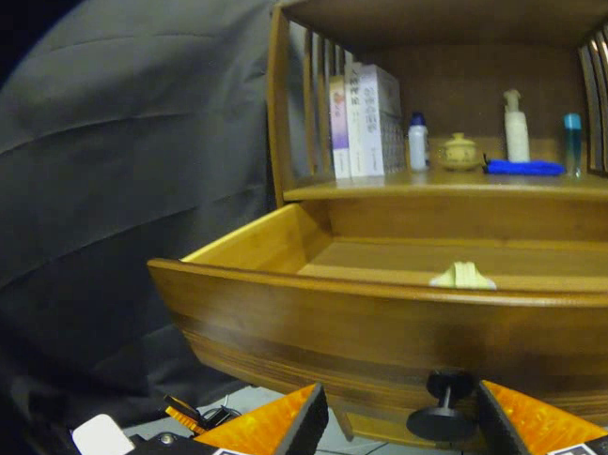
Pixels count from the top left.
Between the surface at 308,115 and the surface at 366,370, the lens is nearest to the surface at 366,370.
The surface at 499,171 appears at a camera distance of 44 cm.
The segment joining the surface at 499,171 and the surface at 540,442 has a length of 50 cm.
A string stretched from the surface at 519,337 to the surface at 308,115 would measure 50 cm.
